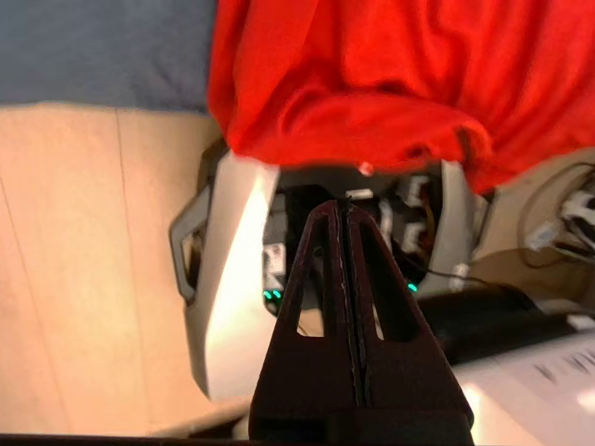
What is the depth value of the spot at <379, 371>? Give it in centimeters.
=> Its depth is about 7.5 centimeters.
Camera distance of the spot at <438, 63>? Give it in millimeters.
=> 202 millimeters or so.
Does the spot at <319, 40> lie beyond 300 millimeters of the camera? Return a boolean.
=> False
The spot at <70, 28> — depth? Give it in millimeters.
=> The depth is 145 millimeters.
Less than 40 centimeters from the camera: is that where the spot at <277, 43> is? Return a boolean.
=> True
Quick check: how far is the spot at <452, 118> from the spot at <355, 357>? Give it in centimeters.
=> I get 18.2 centimeters.
